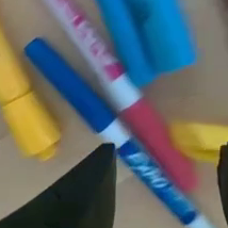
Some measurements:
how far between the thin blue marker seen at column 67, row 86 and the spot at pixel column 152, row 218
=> 8.1 cm.
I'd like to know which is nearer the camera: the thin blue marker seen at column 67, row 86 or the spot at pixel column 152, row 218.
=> The thin blue marker seen at column 67, row 86.
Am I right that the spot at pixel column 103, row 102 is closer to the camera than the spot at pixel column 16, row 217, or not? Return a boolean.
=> False
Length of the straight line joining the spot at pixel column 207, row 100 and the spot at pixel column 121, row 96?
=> 4.2 cm.
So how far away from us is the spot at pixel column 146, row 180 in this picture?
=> 16.2 cm.
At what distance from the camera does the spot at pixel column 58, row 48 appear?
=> 15.6 cm.
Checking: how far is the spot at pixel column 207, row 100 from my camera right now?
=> 16.1 cm.
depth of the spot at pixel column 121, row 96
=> 15.2 cm.
